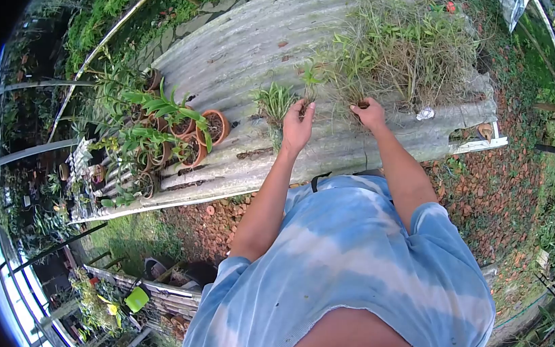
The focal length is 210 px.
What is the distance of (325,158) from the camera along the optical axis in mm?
789

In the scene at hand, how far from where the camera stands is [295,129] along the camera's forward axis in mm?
475

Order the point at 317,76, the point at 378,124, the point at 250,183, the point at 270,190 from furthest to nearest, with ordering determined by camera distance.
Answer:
the point at 250,183 > the point at 317,76 > the point at 378,124 > the point at 270,190

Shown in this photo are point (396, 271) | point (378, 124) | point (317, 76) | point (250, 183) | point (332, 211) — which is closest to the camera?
point (396, 271)

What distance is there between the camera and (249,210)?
1.405 feet

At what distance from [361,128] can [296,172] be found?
310mm

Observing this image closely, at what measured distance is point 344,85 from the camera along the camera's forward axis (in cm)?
64.4

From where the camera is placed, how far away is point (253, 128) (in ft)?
2.80

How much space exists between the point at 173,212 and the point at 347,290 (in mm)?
1976

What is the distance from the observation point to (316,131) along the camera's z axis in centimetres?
79.0

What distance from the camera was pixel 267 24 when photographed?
2.474ft

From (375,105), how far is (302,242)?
470 mm

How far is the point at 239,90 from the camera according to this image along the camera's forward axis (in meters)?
0.85

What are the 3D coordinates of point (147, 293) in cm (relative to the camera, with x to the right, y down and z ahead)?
(-115.7, 101.1, 132.8)

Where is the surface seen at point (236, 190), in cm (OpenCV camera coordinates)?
(-18.5, 7.5, 93.5)

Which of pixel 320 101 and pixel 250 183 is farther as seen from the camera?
pixel 250 183

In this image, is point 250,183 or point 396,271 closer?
point 396,271

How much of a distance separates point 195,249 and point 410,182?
1.95 metres

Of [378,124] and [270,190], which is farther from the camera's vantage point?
[378,124]

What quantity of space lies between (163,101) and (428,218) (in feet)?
2.71

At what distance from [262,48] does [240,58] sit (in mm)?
113

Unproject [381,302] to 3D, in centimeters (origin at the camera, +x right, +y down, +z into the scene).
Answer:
(9.9, 12.6, 15.5)

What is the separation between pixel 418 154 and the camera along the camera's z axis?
66.8cm
